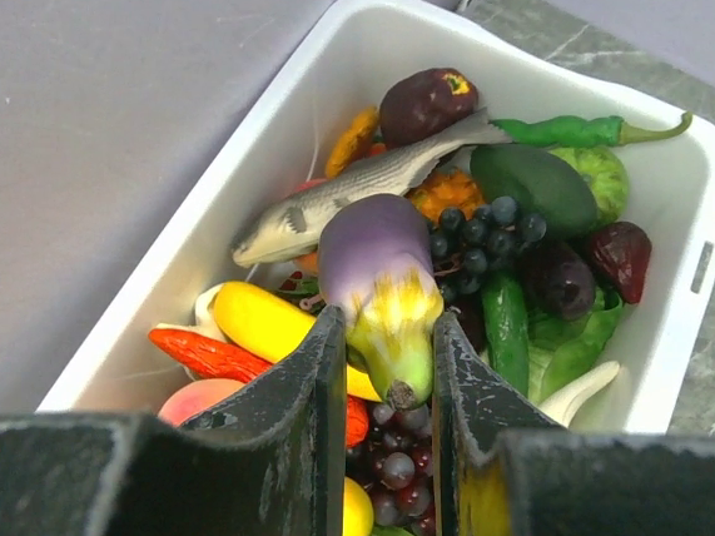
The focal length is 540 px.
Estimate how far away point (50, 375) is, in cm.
34.4
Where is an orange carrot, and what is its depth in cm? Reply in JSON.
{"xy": [221, 361], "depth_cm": 33.1}
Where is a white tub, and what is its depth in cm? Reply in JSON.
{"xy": [383, 35], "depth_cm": 42.0}
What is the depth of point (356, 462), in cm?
10.0
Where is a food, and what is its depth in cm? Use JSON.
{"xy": [431, 100], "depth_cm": 40.2}
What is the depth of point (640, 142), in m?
0.384
